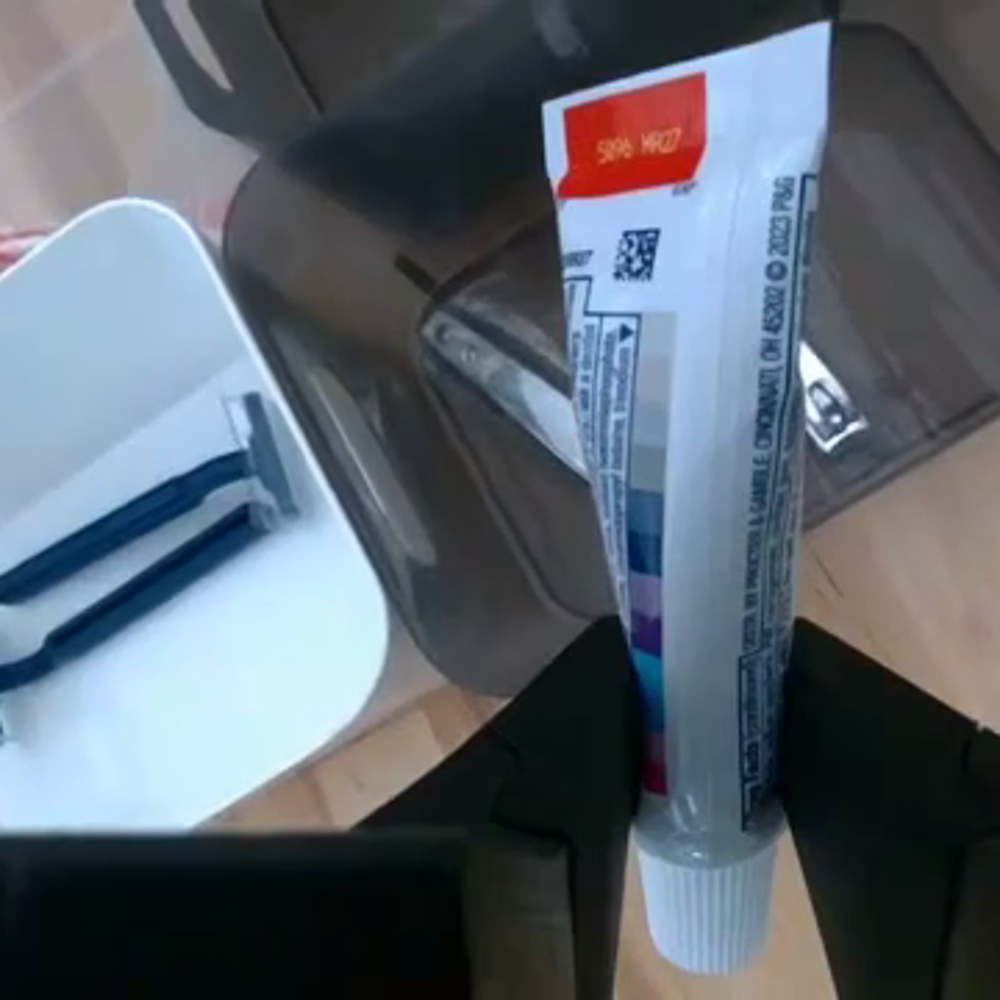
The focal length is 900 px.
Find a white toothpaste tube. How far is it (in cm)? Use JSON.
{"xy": [684, 390], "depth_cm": 8.0}
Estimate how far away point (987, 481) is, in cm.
24.0
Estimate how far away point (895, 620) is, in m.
0.241
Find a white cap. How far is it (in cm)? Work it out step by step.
Position in the image: (706, 909)
Edges: (644, 903), (772, 911)
Size in pixels = √((772 - 644)² + (911 - 903)²) = 128 px
Physical size ≈ 1.4 cm
Depth = focal length · physical size / size in pixels = 900 · 1.4 / 128 = 9.8 cm
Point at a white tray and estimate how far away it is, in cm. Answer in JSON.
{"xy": [145, 306], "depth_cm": 23.9}
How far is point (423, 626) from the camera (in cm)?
19.5
